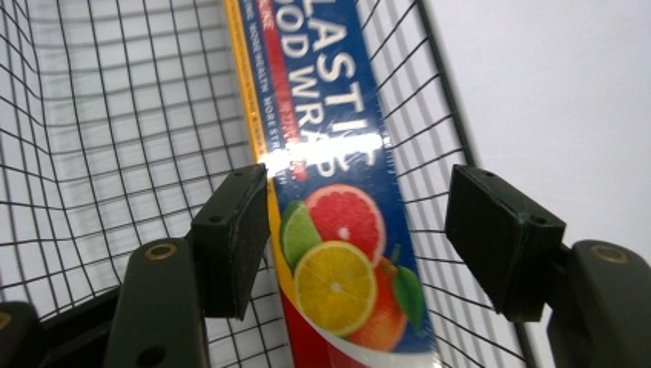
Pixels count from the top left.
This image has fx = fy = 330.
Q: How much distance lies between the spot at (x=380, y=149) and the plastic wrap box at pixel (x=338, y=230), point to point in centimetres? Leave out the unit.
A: 3.4
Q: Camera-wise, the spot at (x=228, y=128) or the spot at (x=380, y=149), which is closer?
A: spot at (x=380, y=149)
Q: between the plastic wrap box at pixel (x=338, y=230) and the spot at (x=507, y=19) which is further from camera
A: spot at (x=507, y=19)
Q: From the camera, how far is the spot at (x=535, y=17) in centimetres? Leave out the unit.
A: 21.7
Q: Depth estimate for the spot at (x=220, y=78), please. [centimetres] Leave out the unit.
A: 18.0
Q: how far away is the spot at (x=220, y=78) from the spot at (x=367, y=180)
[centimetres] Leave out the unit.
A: 10.8
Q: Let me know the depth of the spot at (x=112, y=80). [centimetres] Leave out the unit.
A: 17.1
